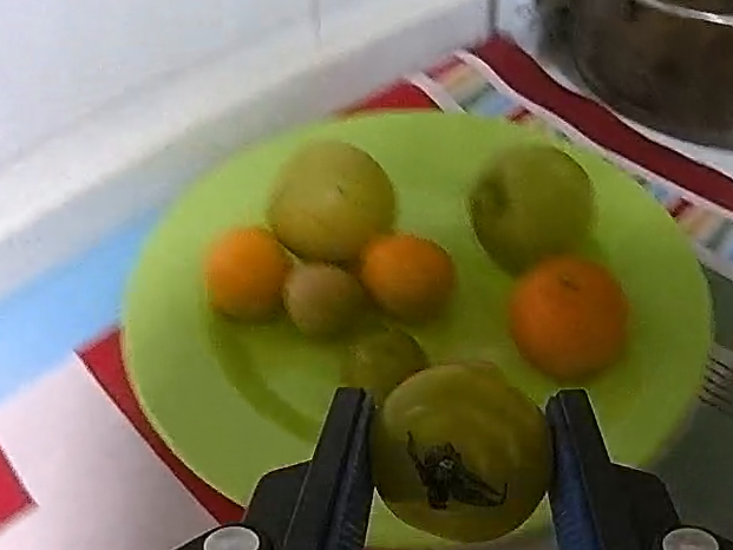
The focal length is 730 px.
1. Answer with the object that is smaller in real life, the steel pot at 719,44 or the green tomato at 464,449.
green tomato
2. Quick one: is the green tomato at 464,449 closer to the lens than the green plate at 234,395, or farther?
closer
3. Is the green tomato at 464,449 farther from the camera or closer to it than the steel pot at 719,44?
closer
